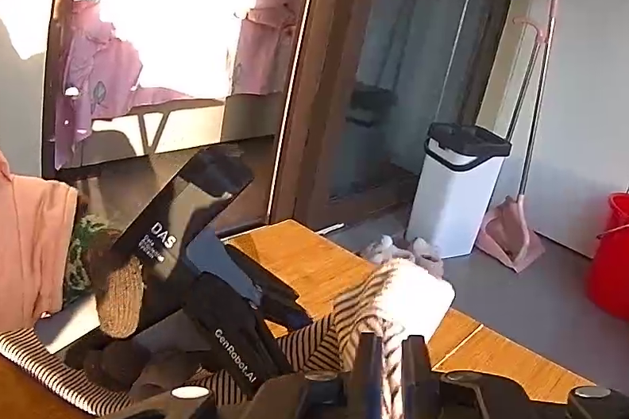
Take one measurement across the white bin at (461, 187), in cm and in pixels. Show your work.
Actual size ~ 23.6 cm
Edges: (419, 177), (489, 203)
Apparent size = sqrt((489 - 419)**2 + (203 - 177)**2) = 75 px
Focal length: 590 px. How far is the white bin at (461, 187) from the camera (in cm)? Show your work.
Depth = focal length * actual size / apparent size = 590 * 23.6 / 75 = 185.7 cm
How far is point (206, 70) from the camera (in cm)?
183.4
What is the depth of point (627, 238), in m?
1.684
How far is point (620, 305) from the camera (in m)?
1.746
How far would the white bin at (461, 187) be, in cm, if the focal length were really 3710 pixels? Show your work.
Depth = focal length * actual size / apparent size = 3710 * 23.6 / 75 = 1167.4 cm
